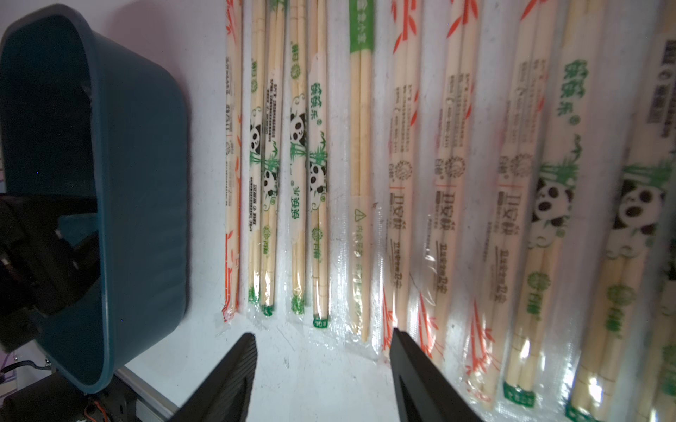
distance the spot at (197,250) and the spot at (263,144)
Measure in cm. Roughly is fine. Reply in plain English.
A string stretched from the spot at (197,250) to the spot at (263,144) would measure 11 centimetres.
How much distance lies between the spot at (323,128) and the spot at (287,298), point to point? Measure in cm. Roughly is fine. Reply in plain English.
Taking depth into account, the spot at (323,128) and the spot at (287,298) are 11 centimetres apart.
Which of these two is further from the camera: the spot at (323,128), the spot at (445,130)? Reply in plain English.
Of the pair the spot at (323,128) and the spot at (445,130), the one farther out is the spot at (323,128).
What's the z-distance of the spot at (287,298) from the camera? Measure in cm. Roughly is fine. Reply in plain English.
The z-distance from the camera to the spot at (287,298) is 17 centimetres.
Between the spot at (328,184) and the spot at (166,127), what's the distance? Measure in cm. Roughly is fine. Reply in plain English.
A string stretched from the spot at (328,184) to the spot at (166,127) would measure 13 centimetres.
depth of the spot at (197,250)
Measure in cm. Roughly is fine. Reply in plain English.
The spot at (197,250) lies at roughly 21 centimetres from the camera.
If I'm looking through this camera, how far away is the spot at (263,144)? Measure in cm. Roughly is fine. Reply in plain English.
Along the camera's viewing axis, the spot at (263,144) is 16 centimetres out.
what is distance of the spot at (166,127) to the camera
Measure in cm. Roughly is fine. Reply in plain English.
The distance between the lens and the spot at (166,127) is 17 centimetres.
